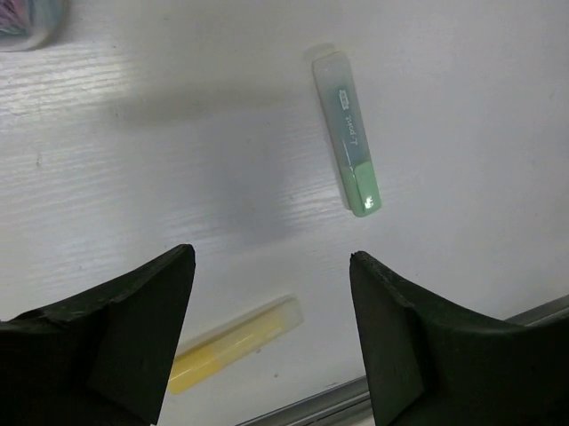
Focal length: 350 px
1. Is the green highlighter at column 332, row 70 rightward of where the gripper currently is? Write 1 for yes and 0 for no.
1
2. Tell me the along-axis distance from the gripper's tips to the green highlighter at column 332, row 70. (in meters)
0.132 meters.
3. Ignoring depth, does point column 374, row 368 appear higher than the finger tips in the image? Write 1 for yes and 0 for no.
0.
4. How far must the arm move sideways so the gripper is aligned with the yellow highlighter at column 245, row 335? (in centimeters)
Left by 2.5 centimeters.
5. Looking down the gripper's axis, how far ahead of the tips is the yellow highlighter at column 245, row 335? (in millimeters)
20 millimeters.
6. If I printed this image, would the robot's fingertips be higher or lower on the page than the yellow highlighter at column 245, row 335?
Higher.
